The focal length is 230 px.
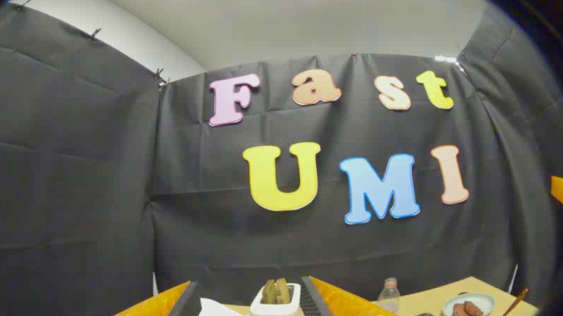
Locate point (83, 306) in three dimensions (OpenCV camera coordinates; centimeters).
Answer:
(-77.2, 66.1, 42.7)

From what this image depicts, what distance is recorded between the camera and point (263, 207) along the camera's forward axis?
3.046ft

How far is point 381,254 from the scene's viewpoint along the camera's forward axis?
0.809 meters

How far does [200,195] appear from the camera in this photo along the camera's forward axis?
0.975 m

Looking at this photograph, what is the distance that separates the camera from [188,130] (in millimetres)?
1110

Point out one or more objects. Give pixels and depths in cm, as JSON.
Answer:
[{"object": "small bottle", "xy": [389, 294], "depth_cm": 39.3}, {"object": "white toaster", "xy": [278, 314], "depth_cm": 41.0}]

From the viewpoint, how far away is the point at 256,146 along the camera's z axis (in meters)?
1.025

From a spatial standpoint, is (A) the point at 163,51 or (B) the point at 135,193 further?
(A) the point at 163,51

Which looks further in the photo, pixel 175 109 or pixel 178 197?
pixel 175 109

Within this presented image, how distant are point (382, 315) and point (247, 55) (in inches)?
131.71

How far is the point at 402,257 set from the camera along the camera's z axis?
78.4cm

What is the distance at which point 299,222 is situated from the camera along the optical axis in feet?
2.963

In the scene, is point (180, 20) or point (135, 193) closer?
point (135, 193)

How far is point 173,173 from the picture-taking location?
1030 millimetres

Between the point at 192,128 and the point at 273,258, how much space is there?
32.86 inches

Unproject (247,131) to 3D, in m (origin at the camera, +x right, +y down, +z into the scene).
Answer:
(-0.158, -0.145, 1.058)

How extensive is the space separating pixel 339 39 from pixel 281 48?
2.587ft

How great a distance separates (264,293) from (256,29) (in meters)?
2.911
